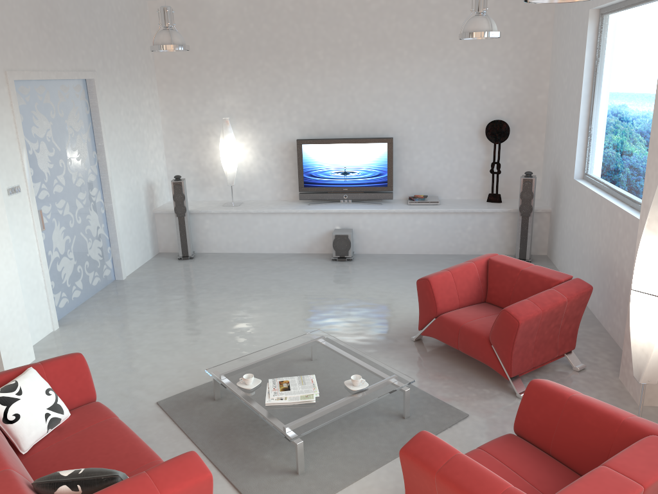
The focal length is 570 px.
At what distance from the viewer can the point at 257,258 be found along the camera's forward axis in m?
7.99

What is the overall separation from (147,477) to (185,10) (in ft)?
23.0

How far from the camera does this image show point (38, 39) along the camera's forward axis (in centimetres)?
560

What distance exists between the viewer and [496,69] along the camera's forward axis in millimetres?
7686

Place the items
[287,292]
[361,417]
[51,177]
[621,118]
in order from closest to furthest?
[361,417], [621,118], [51,177], [287,292]

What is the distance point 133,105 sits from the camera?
757 cm

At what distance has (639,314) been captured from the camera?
3.63 meters

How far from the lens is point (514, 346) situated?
14.2 feet

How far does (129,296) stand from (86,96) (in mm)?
2378

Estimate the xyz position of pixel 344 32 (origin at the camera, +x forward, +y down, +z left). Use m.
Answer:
(7.79, -2.93, -0.21)

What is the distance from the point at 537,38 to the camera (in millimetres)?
7517

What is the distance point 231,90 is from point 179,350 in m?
4.31

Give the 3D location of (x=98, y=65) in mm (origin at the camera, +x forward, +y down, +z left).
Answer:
(6707, -2137, 2711)

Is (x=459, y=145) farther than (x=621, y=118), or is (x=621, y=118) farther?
(x=459, y=145)

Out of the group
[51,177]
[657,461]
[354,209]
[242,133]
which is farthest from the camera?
[242,133]

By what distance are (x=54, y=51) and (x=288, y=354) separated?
4.01m

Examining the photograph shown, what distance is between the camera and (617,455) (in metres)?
2.59

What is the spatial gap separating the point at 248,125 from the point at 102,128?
220 cm

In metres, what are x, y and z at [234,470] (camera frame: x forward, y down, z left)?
(3.66, 1.44, 0.61)

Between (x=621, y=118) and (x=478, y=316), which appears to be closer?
(x=478, y=316)

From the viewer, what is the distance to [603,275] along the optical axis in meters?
5.55

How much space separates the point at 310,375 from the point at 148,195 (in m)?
4.86

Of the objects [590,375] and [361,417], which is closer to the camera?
[361,417]
